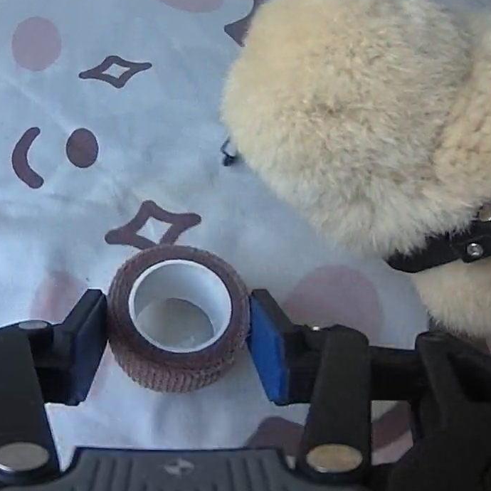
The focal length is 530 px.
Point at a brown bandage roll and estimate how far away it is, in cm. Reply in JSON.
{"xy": [176, 304], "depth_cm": 15.9}
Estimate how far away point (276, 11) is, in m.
0.139
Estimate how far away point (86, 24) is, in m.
0.293
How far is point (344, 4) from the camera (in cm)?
12.8
